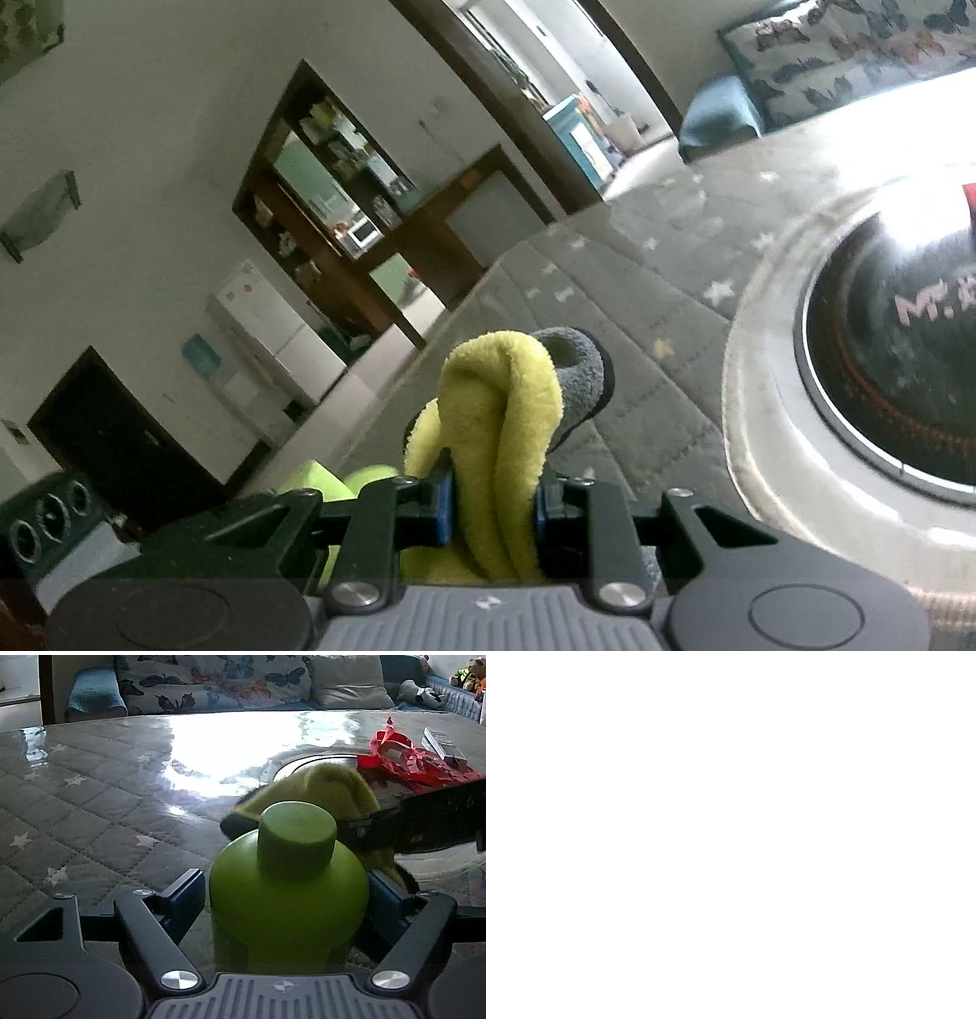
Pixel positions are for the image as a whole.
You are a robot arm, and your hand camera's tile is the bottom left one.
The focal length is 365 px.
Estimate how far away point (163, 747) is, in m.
0.470
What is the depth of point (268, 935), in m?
0.111
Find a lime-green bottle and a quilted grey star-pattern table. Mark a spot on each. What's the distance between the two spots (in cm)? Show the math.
Lime-green bottle: pixel (289, 894), depth ≈ 11.2 cm
Quilted grey star-pattern table: pixel (65, 797), depth ≈ 33.1 cm
Gap across the image ≈ 23.3 cm
Depth gap = 33.1 − 11.2 = 21.9 cm
Total distance = √(gap across the image² + depth gap²) = √(23.3² + 21.9²) = 32.0 cm
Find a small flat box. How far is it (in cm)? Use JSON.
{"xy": [442, 743], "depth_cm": 60.7}
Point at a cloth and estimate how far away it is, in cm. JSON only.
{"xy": [323, 787], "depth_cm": 19.4}
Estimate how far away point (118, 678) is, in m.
1.582
